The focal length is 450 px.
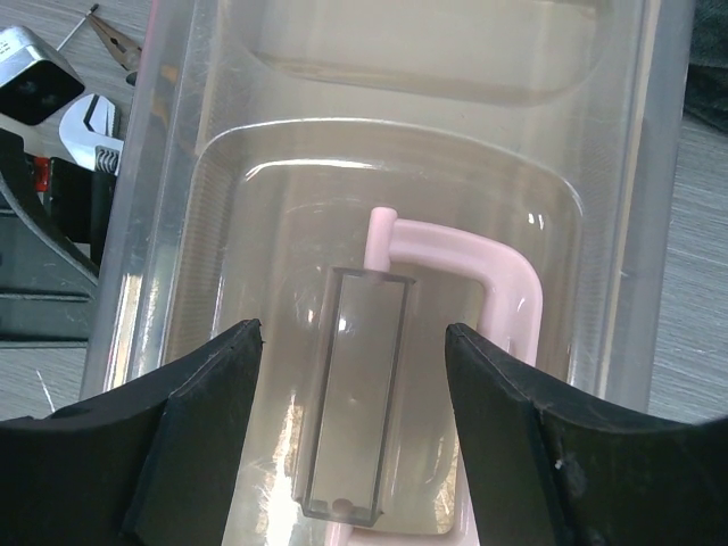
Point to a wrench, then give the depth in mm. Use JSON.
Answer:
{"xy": [84, 118], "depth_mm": 362}

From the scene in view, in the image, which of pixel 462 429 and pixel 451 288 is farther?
pixel 451 288

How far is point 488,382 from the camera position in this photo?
10.1 cm

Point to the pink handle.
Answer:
(501, 273)

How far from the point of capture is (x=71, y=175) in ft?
0.898

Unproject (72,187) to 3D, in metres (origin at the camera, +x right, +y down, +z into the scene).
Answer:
(-0.178, -0.057, 0.276)

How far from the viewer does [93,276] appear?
0.686 feet

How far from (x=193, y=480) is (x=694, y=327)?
1.276 feet

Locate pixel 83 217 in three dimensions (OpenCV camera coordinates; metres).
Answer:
(-0.180, -0.040, 0.291)

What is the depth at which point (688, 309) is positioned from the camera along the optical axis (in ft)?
1.132

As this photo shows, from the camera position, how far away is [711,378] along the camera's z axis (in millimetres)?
342

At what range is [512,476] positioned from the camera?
0.284 ft

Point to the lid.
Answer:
[455,69]

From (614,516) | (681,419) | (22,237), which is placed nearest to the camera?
(614,516)

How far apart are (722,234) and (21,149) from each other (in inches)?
18.47

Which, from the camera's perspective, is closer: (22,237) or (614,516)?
(614,516)

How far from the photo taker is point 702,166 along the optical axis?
0.349m

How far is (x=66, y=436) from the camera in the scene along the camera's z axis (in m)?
0.053

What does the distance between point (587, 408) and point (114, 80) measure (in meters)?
0.431

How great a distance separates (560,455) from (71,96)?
0.310 m
